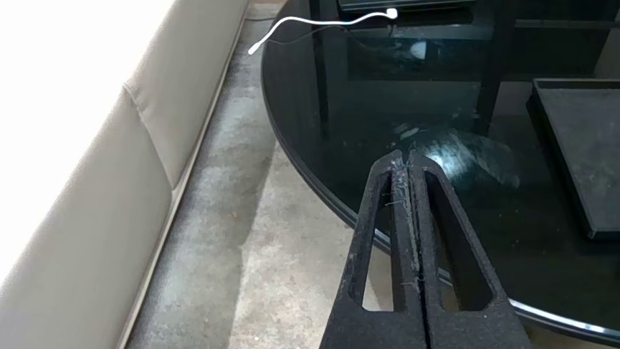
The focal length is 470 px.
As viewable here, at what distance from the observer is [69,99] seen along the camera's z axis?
69.0cm

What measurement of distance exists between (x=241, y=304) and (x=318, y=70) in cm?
48.5

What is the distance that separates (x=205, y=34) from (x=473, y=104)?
702mm

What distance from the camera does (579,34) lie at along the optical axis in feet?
2.266

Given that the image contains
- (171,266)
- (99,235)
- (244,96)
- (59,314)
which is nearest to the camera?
(59,314)

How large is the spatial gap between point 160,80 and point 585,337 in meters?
0.743

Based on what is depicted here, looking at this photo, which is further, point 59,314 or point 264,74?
point 264,74

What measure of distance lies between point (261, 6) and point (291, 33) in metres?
1.183

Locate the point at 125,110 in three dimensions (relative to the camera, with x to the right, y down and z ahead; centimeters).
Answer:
(-27.1, -9.2, 73.5)

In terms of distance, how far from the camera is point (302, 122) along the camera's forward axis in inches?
23.38

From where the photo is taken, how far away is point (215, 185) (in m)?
1.150

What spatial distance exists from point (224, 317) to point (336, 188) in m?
0.501

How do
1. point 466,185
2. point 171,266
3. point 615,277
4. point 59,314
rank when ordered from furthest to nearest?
point 171,266, point 59,314, point 466,185, point 615,277

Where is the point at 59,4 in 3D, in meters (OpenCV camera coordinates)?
(-0.444, -0.302, 0.907)

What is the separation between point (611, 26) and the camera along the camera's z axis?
0.704 metres

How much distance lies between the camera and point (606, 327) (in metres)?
0.365

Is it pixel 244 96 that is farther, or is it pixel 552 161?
pixel 244 96

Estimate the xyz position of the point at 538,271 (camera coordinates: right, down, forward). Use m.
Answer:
(0.211, 0.090, 0.410)

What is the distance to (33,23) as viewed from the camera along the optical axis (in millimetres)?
863

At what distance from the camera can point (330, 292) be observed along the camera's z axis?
0.918 metres

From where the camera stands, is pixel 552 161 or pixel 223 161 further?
pixel 223 161

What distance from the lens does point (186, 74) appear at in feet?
3.195

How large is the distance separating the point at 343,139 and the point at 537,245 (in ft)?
0.817
